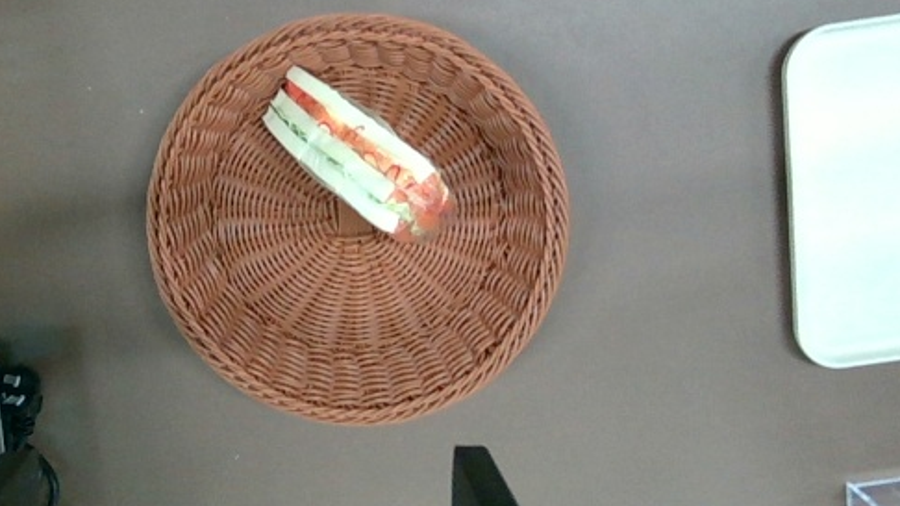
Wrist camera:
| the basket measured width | 29.2 centimeters. |
